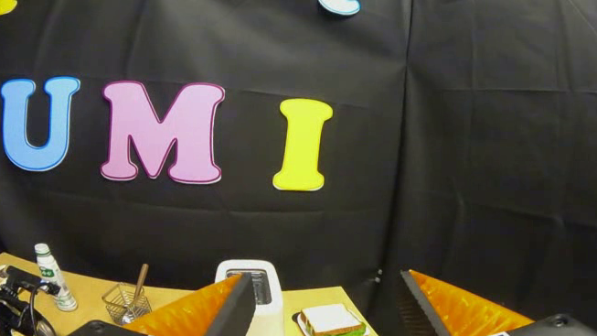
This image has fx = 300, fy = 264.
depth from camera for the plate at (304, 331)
Around 53.1 cm.
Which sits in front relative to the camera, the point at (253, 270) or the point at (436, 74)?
The point at (253, 270).
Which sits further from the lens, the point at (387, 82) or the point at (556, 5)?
The point at (387, 82).
